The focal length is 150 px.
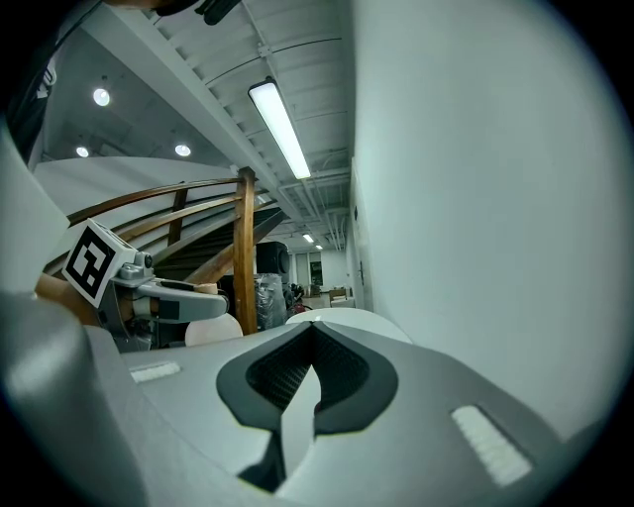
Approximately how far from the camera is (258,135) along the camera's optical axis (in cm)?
127.9

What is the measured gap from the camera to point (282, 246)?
9.200 ft

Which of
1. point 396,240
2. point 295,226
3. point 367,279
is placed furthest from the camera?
point 295,226

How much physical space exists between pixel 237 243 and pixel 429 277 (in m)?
1.517

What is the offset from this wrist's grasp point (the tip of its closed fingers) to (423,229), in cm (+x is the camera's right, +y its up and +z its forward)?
(31.8, 12.1, 27.6)

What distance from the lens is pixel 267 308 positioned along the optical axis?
1.700 meters

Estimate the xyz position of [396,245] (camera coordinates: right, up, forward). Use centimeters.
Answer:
(34.9, 3.2, 61.3)

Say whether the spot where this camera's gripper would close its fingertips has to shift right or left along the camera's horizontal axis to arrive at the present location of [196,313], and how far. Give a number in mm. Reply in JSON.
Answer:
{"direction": "left", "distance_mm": 121}

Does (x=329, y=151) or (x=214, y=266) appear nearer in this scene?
(x=214, y=266)

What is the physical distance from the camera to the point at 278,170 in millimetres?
1909

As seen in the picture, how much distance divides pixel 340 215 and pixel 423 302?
2.752 m

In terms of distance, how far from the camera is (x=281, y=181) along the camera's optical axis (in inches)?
85.40

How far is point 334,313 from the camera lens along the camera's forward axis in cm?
99.5

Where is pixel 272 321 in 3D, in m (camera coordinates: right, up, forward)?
(-0.563, -0.870, 1.733)

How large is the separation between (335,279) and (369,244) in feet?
9.263

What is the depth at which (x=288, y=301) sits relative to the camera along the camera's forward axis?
2.700 metres

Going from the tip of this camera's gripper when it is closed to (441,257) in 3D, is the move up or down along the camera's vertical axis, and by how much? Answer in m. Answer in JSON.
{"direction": "up", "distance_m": 0.039}

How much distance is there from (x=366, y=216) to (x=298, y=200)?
188.7 centimetres

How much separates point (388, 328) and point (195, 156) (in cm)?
336.6

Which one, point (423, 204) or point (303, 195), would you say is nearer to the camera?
point (423, 204)

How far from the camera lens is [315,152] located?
65.10 inches

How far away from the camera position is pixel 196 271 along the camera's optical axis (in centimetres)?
94.4

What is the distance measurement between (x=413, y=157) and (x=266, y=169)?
184.8 centimetres

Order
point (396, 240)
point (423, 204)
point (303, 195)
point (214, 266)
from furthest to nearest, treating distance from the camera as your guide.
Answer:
point (303, 195) → point (214, 266) → point (396, 240) → point (423, 204)

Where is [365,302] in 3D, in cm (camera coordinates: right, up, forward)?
(62.3, -66.4, 185.9)

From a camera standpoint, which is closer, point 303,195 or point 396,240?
point 396,240

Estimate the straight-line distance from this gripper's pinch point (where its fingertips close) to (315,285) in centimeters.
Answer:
381.6
